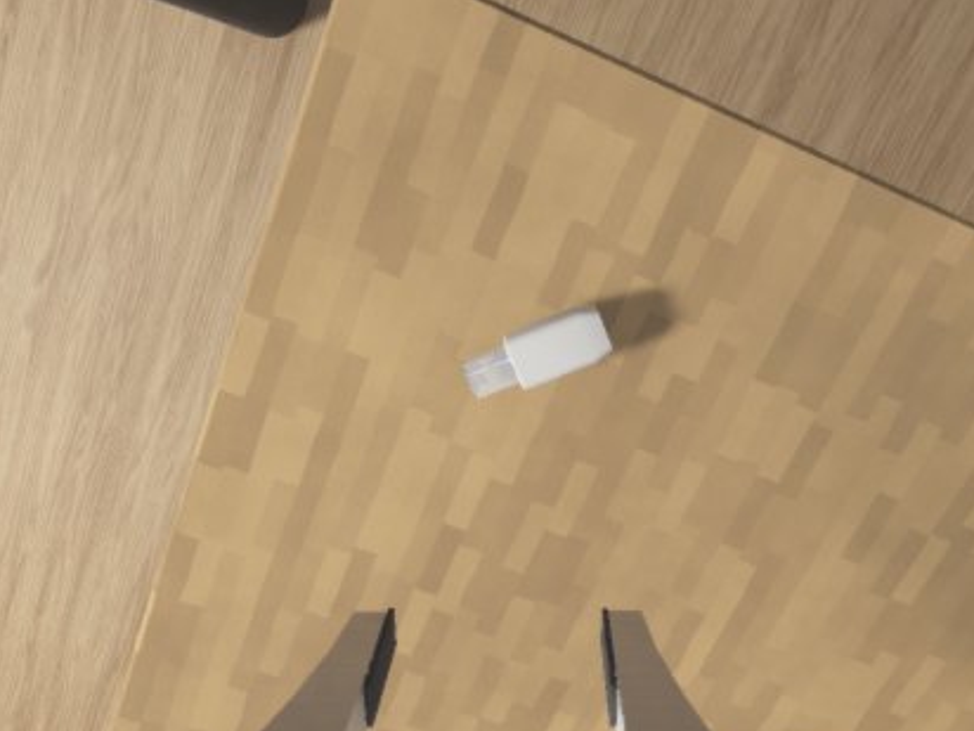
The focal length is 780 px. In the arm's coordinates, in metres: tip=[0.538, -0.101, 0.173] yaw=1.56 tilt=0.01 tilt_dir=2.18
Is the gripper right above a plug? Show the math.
Plug: at (542, 351)
Spot straight below the gripper: (517, 379)
Error right in the image ≈ 0.008 m
Error up in the image ≈ 0.013 m
Image right, in the arm's axes = (cos(yaw), sin(yaw)) = (cos(1.56), sin(1.56)) = (0.011, 1.000)
Image up, in the arm's axes = (-sin(yaw), cos(yaw)) = (-1.000, 0.011)
Move = error right * image right + error up * image up = 0.008 * (0.011, 1.000) + 0.013 * (-1.000, 0.011) = (-0.013, 0.008) m
Goal = tip + move = (0.538, -0.101) + (-0.013, 0.008) = (0.525, -0.093) m
Length of the move = sqrt((-0.013)^2 + 0.008^2) = 0.015 m
Lined up (within 0.02 m)? 0.015 < 0.02, so yes
